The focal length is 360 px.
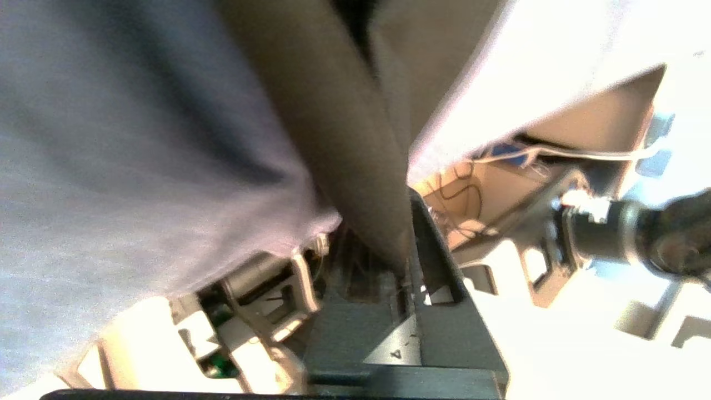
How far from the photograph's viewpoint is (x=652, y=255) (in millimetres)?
391

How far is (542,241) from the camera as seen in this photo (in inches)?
17.63

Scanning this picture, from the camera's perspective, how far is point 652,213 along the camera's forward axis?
403 mm

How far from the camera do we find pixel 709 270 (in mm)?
353

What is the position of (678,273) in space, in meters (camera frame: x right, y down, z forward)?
(0.340, 0.074, 0.376)

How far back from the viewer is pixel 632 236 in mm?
407

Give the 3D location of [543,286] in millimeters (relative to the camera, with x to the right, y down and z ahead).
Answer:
(236, 105, 449)

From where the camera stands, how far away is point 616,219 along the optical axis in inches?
16.58

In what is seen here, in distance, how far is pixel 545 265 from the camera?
0.454m

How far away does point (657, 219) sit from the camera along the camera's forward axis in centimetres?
39.4

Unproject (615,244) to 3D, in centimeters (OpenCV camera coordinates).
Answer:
(30.5, 4.9, 41.8)

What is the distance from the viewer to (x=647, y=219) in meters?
0.404
